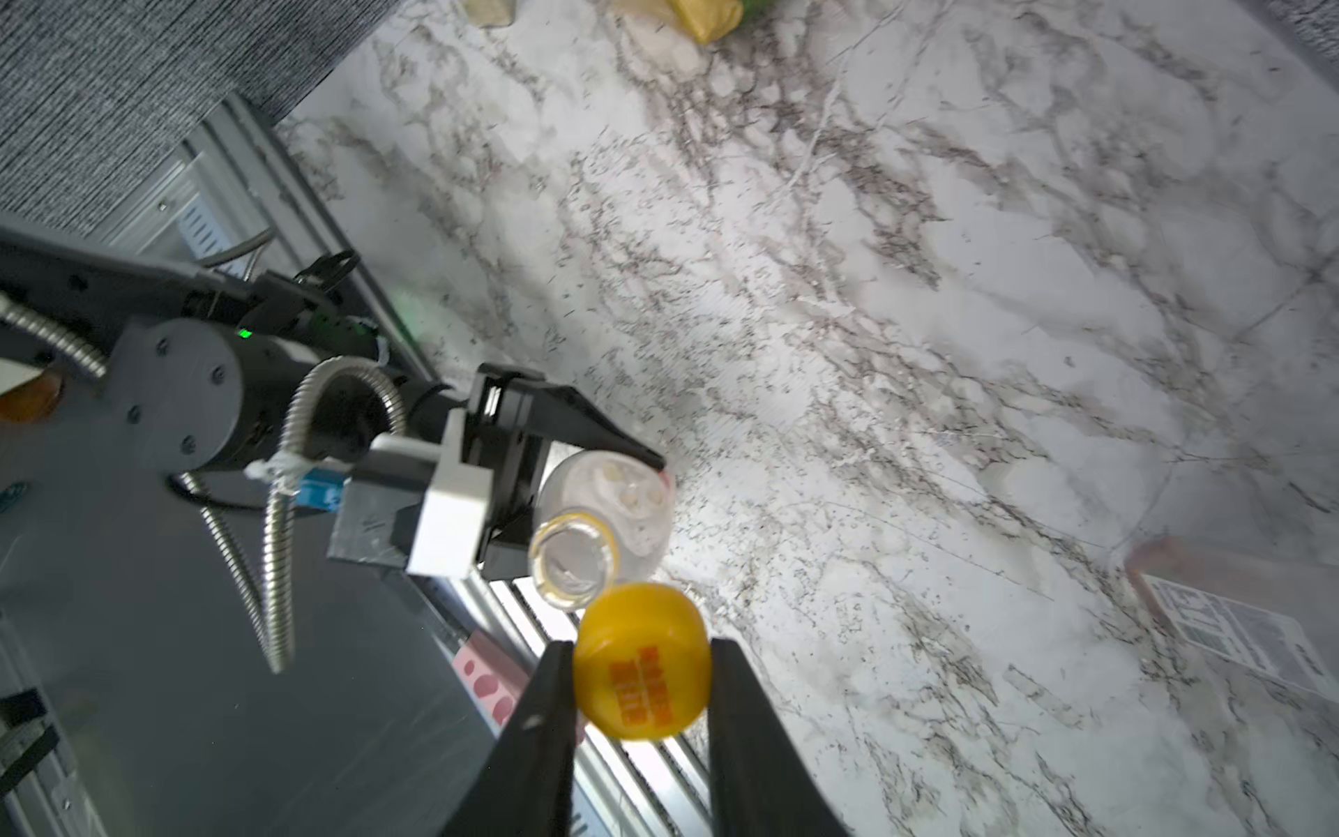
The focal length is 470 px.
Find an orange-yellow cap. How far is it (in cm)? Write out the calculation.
Pixel: (644, 649)
Edges: (573, 661), (710, 661)
Span in pixels = 710 - 573 = 137 px
True span ~ 2.6 cm
Depth = focal length * true span / span in pixels = 470 * 2.6 / 137 = 8.9 cm
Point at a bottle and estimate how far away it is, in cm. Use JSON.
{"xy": [607, 498], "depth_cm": 20.3}
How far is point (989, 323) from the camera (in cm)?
37.6
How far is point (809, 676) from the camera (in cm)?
37.1
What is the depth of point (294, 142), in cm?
47.3
